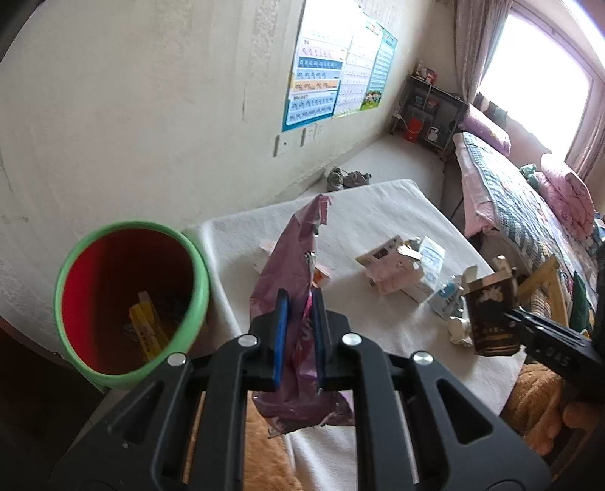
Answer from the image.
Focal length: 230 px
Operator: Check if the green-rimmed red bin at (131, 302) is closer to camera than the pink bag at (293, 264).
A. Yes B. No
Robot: B
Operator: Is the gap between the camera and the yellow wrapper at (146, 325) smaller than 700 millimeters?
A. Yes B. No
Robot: A
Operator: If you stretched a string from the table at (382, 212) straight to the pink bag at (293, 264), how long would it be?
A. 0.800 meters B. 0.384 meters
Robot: B
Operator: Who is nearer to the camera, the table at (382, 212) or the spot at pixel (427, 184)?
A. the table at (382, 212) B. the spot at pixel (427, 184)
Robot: A
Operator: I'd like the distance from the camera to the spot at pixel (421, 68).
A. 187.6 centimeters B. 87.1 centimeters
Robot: A
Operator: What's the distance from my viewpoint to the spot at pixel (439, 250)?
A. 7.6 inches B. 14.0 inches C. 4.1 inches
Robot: B
